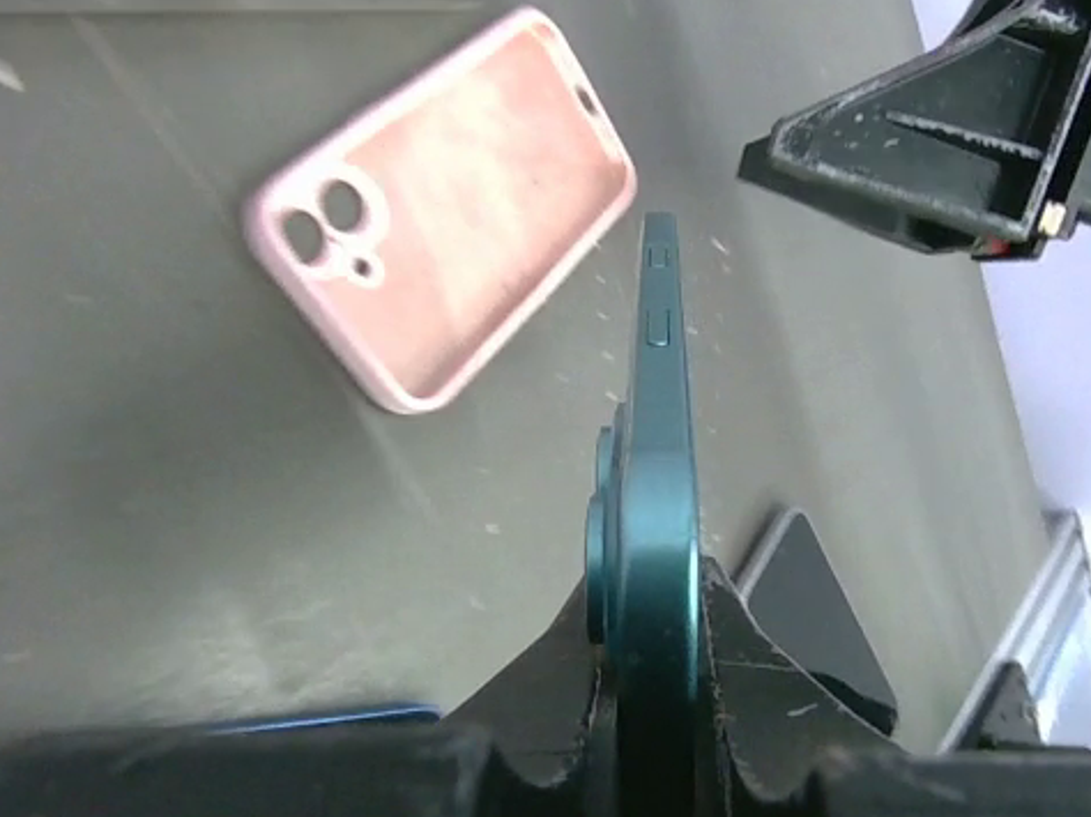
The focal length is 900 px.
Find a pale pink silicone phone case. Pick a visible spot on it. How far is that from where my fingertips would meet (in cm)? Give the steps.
Where the fingertips would meet: pixel (659, 577), depth ≈ 14.9 cm
Pale pink silicone phone case: pixel (491, 171), depth ≈ 30.9 cm
Ahead = object depth − fingertip depth = 30.9 − 14.9 = 16.0 cm
Right of the fingertips ≈ -5.7 cm
Down from the fingertips ≈ -11.9 cm
Distance = √(ahead² + right² + down²) = √(16.0² + (-5.7)² + (-11.9)²) = 20.7 cm
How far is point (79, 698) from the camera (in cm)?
19.8
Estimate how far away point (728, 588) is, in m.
0.127
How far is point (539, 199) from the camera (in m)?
0.325
